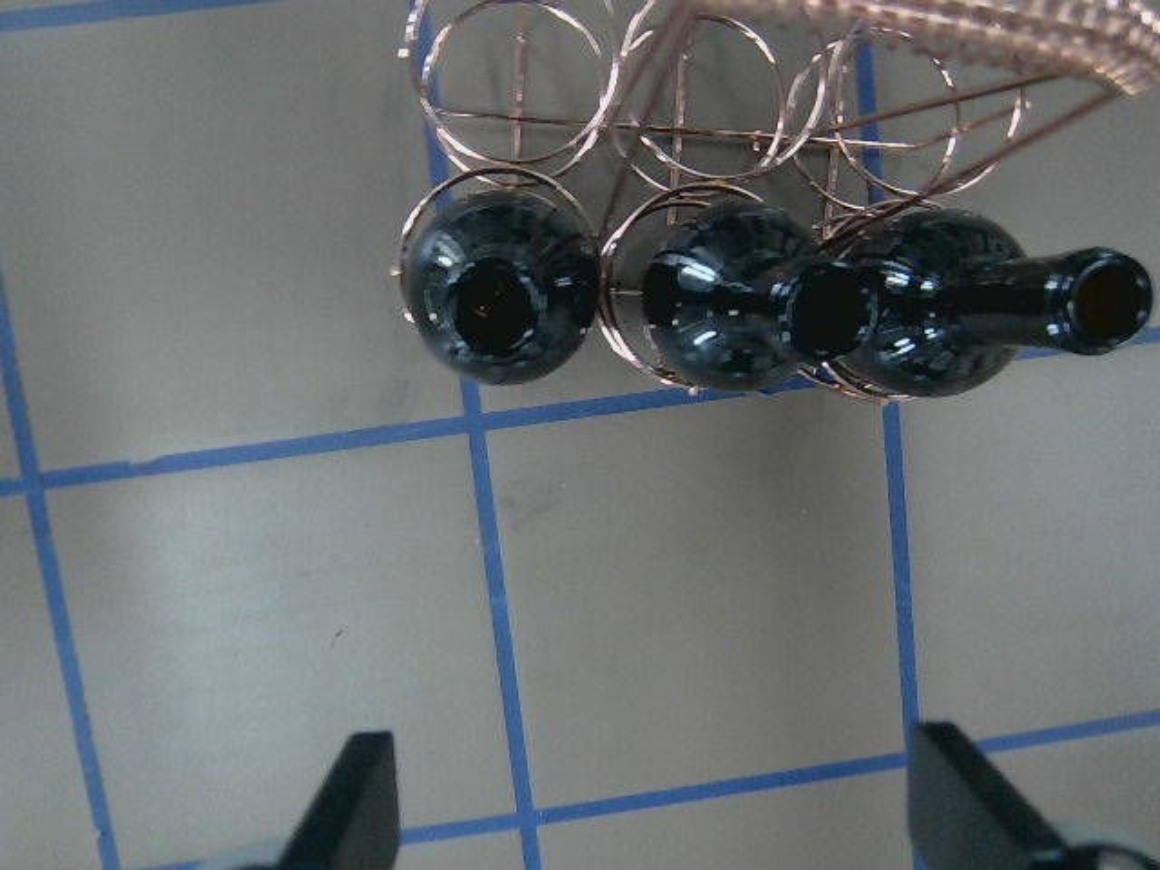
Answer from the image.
Judging by the image, how wide do you think the bottle at (x=501, y=272) is in cm?
Answer:
7.0
How far from the camera would you say the bottle at (x=501, y=272) is in cm?
Answer:
22.3
